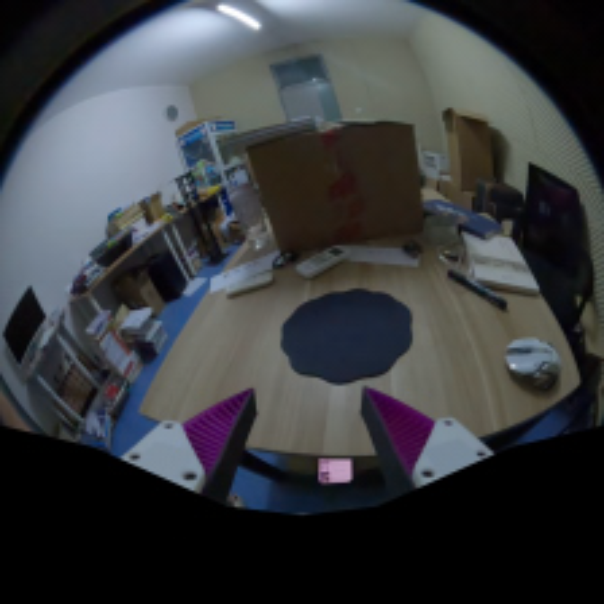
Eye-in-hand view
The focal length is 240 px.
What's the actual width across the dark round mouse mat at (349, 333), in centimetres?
Just about 21.1 cm.
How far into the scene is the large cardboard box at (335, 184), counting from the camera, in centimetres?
51.8 cm or so.
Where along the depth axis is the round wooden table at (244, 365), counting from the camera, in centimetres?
Somewhere near 36.8 cm.
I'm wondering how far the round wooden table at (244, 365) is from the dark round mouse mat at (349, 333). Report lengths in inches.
Around 7.0 in.
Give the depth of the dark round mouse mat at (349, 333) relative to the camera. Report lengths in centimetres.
Roughly 36.9 cm from the viewpoint.
